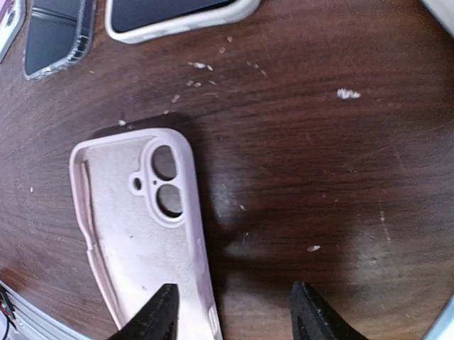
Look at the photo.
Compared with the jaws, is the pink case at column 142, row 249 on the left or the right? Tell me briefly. The pink case lies to the gripper's left.
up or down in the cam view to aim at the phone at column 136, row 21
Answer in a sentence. For pointing at the phone at column 136, row 21, the required shift in the wrist image is up.
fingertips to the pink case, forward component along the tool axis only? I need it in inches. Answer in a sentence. Measured along the approach axis, the fingertips are short of the pink case by 1.2 inches.
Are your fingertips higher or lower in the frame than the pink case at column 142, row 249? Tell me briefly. In the frame, the fingertips appear lower than the pink case at column 142, row 249.
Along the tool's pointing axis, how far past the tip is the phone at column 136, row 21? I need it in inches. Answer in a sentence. Along where the gripper points, the separation between its tips and the phone at column 136, row 21 is 1.8 inches.
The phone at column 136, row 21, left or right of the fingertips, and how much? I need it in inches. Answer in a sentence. In the left-right direction, the phone at column 136, row 21 is displaced from the claw by 1.8 inches to the left.
